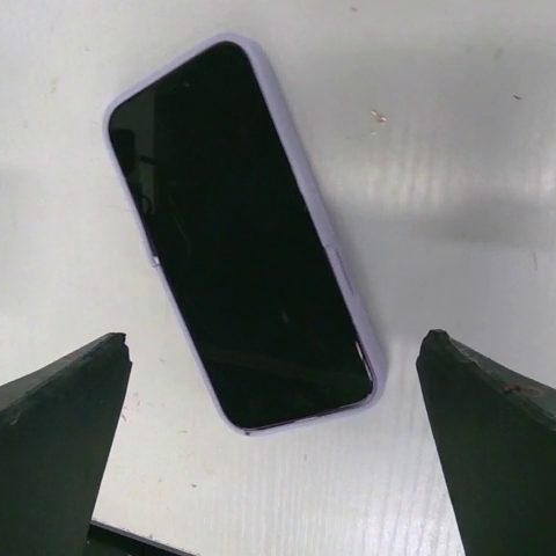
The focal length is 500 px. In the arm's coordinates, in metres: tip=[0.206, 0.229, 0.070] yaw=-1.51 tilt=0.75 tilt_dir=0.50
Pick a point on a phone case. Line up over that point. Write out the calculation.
Phone case: pixel (371, 353)
Where the gripper would land: (321, 305)
Error right in the image ≈ 0.019 m
Error up in the image ≈ -0.019 m
Image right, in the arm's axes = (cos(yaw), sin(yaw)) = (cos(-1.51), sin(-1.51)) = (0.061, -0.998)
Image up, in the arm's axes = (-sin(yaw), cos(yaw)) = (0.998, 0.061)
Move = error right · image right + error up · image up = 0.019 · (0.061, -0.998) + (-0.019) · (0.998, 0.061) = (-0.018, -0.020) m
New position = tip + move = (0.206, 0.229) + (-0.018, -0.020) = (0.188, 0.209) m
Distance to move = √((-0.018)² + (-0.020)²) = 0.027 m
Lined up to begin with (within 0.02 m)? 0.027 ≥ 0.02, so no
